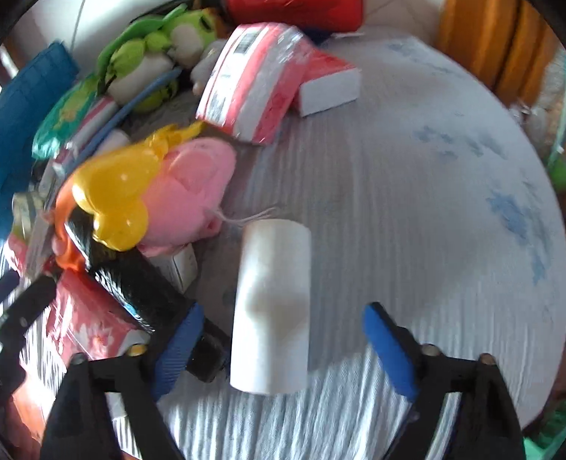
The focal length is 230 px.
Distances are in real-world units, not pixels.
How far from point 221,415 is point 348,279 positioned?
0.469 ft

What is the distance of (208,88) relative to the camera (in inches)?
7.59

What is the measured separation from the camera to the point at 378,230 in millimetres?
172

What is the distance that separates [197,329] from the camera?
0.312 ft

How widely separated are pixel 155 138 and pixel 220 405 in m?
0.210

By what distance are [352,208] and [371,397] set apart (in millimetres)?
149

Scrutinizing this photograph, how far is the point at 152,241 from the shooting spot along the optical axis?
13.4 centimetres

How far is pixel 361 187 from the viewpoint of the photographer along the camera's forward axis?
19.1 centimetres

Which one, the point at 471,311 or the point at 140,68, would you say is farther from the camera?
the point at 140,68

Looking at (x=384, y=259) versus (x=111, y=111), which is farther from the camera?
(x=111, y=111)

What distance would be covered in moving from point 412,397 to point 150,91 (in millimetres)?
359

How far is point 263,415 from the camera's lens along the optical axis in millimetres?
123

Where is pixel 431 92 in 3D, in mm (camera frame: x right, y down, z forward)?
(230, -219, 253)

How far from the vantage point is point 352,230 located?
0.575 ft

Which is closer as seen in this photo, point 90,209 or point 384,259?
point 90,209

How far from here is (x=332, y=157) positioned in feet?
0.685

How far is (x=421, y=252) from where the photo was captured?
16.0 centimetres

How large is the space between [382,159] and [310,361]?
18.8 cm

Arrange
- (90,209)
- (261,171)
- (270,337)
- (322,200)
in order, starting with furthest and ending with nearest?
1. (261,171)
2. (322,200)
3. (270,337)
4. (90,209)

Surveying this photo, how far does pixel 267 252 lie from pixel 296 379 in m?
0.075

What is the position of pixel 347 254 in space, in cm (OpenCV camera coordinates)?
(4.8, 1.8, 16.7)

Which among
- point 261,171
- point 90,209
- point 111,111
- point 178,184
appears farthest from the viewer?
point 111,111

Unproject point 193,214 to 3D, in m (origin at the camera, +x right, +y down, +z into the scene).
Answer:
(-0.059, -0.011, 0.144)
